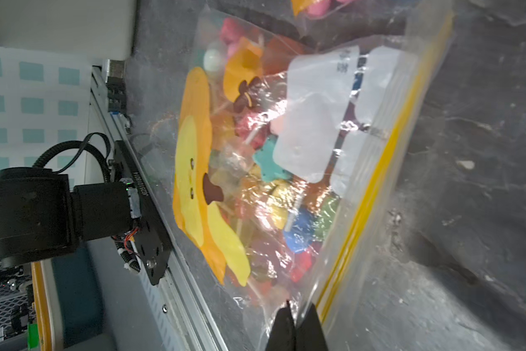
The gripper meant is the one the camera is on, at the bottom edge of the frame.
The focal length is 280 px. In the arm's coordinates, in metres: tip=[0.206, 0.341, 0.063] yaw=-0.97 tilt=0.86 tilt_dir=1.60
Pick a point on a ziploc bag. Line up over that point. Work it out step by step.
Ziploc bag: at (297, 122)
Going straight down, the gripper lands at: (372, 280)
Offset right in the image ≈ -0.027 m
Offset up in the image ≈ 0.070 m
Image right, in the arm's axes = (cos(yaw), sin(yaw)) = (cos(-0.97), sin(-0.97)) = (0.565, -0.825)
Image up, in the arm's axes = (-sin(yaw), cos(yaw)) = (0.825, 0.565)
Move = offset right × image right + offset up × image up = -0.027 × (0.565, -0.825) + 0.070 × (0.825, 0.565) = (0.042, 0.062) m
Goal = tip + move = (0.206, 0.341) + (0.042, 0.062) = (0.248, 0.403) m
Distance to move = √(0.042² + 0.062²) = 0.075 m
Lined up already (within 0.02 m)? 0.075 ≥ 0.02, so no
